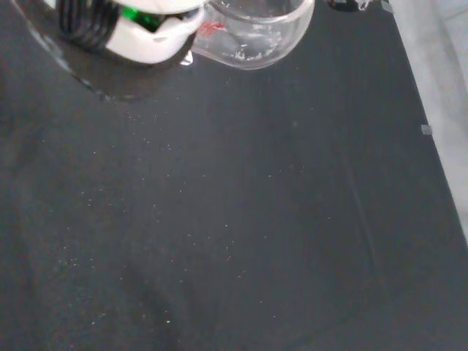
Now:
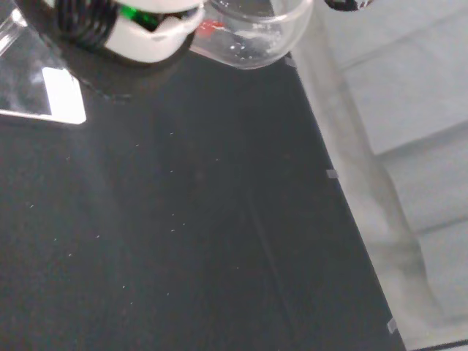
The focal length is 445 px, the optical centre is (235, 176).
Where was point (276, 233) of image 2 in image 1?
[367, 188]
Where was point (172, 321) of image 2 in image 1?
[265, 265]
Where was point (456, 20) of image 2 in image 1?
out of view
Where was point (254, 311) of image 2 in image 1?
[342, 264]
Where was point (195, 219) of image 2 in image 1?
[288, 169]
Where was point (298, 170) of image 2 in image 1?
[392, 124]
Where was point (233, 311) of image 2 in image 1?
[322, 261]
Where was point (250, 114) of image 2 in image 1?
[345, 62]
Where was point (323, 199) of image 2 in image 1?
[416, 156]
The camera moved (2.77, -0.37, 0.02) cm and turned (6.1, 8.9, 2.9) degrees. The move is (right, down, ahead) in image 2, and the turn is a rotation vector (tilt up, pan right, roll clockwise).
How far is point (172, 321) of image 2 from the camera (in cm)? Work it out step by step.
Same point in image 1: (265, 265)
Lens distortion: small
Corrected for the turn = (265, 265) rotated by (-6.1, -8.9, -2.9) degrees = (201, 316)
Disparity in x = 201 - 172 = 29 px
Pixels from centre = 201 - 235 = -34 px
Depth = (focal length * move right - pixels from centre * move ahead) / disparity = (445 * 2.77 - (-34) * 0.02) / 29 = (1232.65 - (-0.68)) / 29 = 1233.33 / 29 = 42.5 cm
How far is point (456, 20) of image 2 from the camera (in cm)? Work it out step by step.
Same point in image 1: out of view, so can't triangulate
Depth: about 101.0 cm
